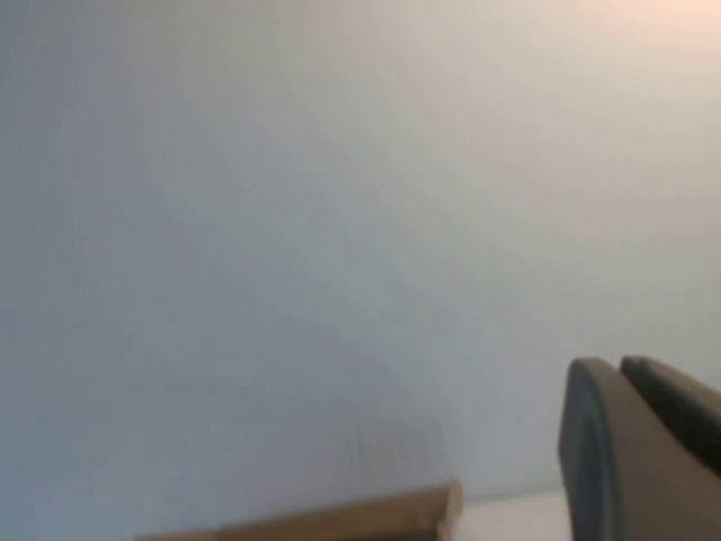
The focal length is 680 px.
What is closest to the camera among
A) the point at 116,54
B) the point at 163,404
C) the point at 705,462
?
the point at 705,462

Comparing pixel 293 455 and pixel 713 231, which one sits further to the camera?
pixel 293 455

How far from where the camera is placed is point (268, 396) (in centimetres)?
87.2

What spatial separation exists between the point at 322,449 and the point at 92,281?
1.181ft

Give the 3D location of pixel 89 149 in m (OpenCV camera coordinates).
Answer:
(-0.303, -0.150, 0.792)

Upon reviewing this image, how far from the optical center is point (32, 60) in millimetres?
766

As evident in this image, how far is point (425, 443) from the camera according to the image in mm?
875

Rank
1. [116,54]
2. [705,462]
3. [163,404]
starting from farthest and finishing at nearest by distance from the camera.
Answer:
[163,404], [116,54], [705,462]

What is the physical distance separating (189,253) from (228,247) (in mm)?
47

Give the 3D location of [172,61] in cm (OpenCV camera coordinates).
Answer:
(-19.7, -24.1, 75.6)

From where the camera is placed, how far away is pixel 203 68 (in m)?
0.76

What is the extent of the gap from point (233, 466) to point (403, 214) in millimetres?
409

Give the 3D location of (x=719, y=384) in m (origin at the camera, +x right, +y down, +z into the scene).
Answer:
(0.436, 0.126, 0.809)

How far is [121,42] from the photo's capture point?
29.74 inches

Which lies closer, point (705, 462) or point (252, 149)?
point (705, 462)

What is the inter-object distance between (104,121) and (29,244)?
0.18 m

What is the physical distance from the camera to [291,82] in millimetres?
757

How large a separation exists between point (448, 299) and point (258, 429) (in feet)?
1.00

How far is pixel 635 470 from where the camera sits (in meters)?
0.08

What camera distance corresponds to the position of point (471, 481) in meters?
0.89

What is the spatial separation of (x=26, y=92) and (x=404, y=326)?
1.690ft

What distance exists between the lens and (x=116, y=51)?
759 millimetres
